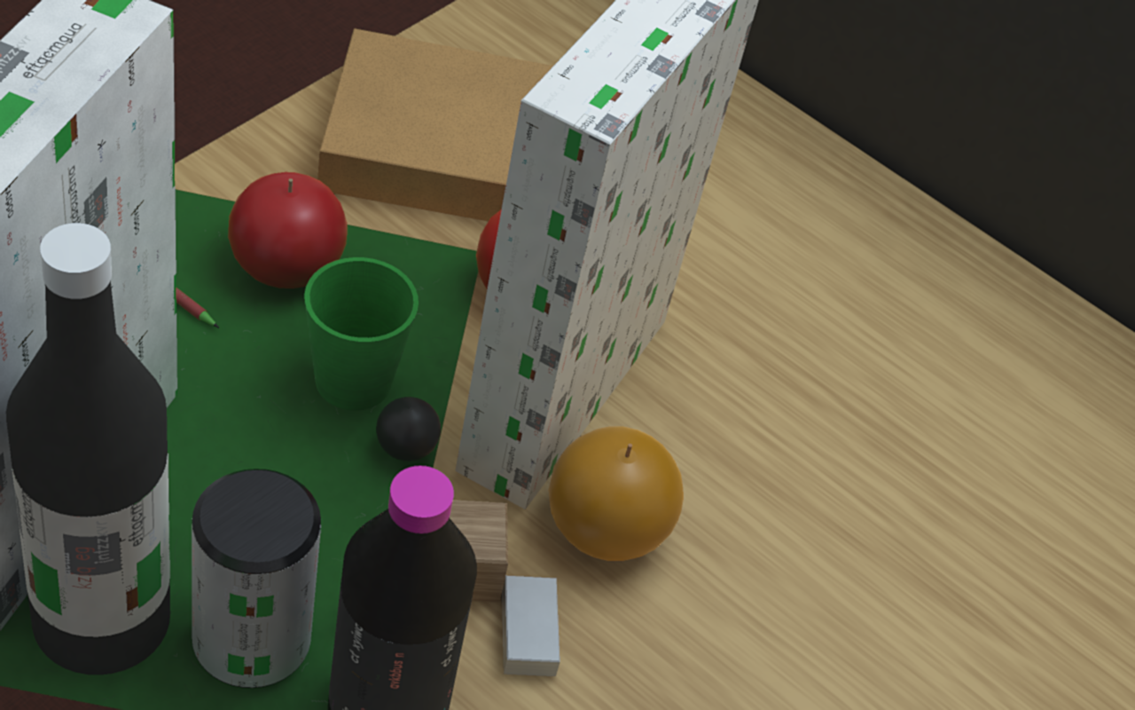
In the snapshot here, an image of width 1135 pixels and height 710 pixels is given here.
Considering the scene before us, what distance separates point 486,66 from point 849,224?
0.289 metres

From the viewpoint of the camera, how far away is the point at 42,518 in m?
0.901

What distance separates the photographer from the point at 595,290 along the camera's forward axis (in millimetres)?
1013

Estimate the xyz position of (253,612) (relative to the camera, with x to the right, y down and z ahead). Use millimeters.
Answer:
(-164, 134, 952)

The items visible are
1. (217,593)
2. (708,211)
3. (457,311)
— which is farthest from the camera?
(708,211)

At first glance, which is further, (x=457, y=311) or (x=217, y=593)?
(x=457, y=311)

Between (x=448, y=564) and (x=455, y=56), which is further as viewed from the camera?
(x=455, y=56)

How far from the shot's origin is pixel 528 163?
930 mm

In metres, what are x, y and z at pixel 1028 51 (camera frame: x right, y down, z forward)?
(0.317, -0.208, 1.254)

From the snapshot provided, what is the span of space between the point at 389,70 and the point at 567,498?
39.6cm

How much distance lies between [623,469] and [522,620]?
10.5cm

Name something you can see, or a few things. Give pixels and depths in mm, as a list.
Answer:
- can (254, 576): 926 mm
- ball (408, 429): 1104 mm

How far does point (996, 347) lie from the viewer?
1.276 meters

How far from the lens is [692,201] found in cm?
113.6

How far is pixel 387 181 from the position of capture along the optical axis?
4.133ft

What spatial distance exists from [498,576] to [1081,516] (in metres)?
0.398

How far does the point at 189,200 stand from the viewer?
1.249 m

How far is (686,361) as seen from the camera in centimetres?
122.3
